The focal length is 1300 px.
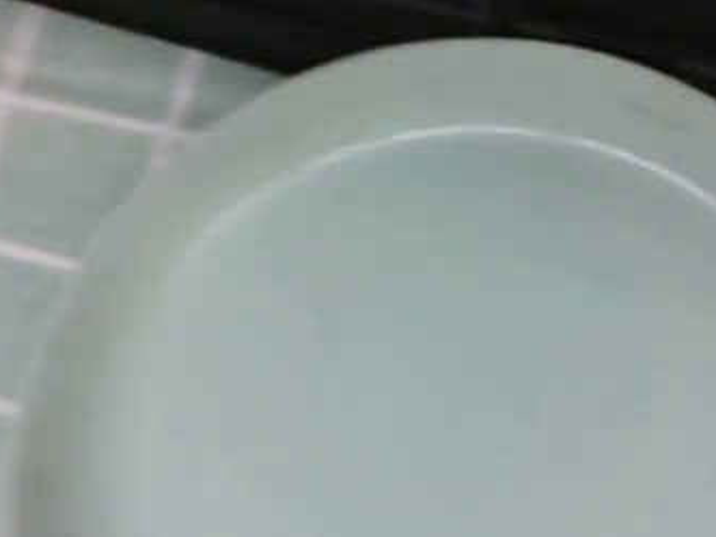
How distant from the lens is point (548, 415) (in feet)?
0.936

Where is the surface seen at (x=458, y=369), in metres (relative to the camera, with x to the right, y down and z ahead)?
(0.023, 0.023, 0.292)

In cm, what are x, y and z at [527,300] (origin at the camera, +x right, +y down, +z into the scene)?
(3.8, 0.7, 29.2)

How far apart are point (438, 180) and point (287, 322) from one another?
49mm

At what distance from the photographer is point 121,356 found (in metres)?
0.319

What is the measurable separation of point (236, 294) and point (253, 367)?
0.019 metres

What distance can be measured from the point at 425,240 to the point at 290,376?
46mm

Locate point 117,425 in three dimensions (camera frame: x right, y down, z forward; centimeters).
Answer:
(-5.9, 3.8, 31.7)

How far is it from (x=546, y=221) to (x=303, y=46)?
87 millimetres

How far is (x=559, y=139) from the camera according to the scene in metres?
0.293

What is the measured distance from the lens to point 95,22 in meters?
0.367

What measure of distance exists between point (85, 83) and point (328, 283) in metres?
0.101

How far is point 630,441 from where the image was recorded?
28.0cm

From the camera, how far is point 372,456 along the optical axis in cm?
29.5

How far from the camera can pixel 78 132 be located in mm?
357

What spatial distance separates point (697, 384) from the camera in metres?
0.279

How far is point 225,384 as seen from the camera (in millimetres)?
314

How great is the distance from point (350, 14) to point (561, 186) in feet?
0.256
